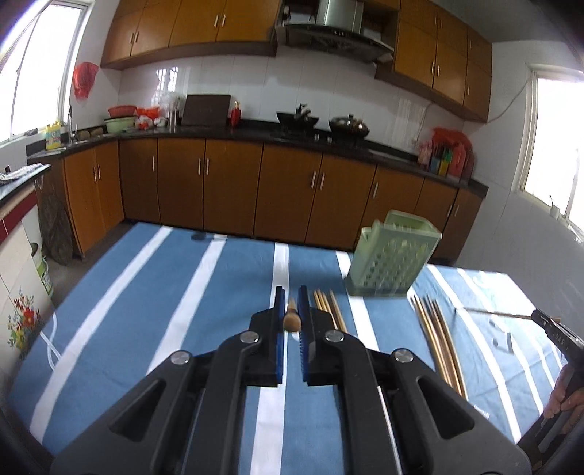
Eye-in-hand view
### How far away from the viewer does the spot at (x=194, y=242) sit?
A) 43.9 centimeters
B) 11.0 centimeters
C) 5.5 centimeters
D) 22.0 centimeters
A

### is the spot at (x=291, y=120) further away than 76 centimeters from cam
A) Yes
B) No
A

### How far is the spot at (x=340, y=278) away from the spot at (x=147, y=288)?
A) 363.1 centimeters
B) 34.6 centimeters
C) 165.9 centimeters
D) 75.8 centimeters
B

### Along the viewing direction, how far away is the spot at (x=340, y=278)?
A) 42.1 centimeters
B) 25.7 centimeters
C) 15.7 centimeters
A

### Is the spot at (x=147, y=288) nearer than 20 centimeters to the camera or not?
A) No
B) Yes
A

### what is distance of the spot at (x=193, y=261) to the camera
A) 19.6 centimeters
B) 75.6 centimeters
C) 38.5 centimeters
C

